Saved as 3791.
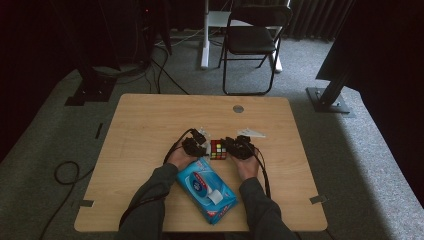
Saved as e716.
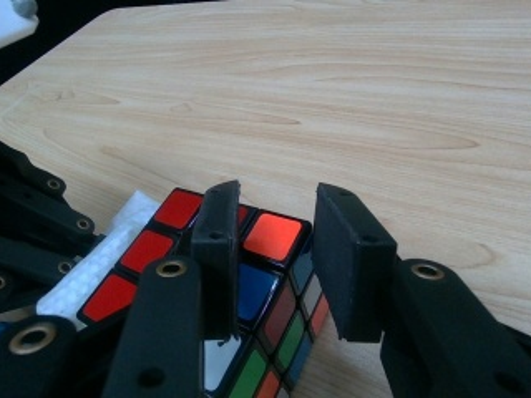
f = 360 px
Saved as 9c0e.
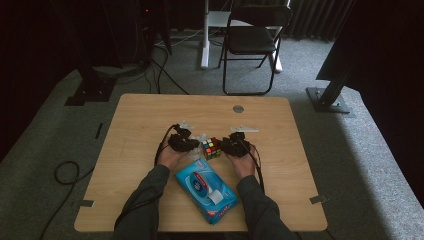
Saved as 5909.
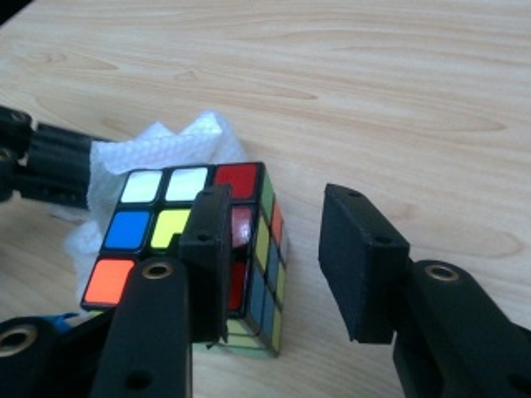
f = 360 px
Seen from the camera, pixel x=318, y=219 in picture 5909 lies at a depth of 0.176 m.
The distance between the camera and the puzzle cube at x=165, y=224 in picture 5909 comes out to 0.106 m.
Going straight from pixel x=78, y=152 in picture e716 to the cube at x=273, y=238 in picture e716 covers 0.241 m.
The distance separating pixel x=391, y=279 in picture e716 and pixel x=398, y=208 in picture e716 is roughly 0.107 m.
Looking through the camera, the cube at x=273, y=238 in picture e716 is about 0.094 m away.
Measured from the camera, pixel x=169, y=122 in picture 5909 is 0.240 m away.
